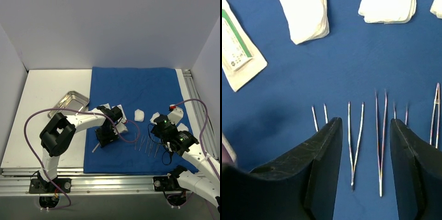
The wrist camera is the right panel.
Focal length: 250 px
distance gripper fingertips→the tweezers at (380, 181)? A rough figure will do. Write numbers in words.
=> Six inches
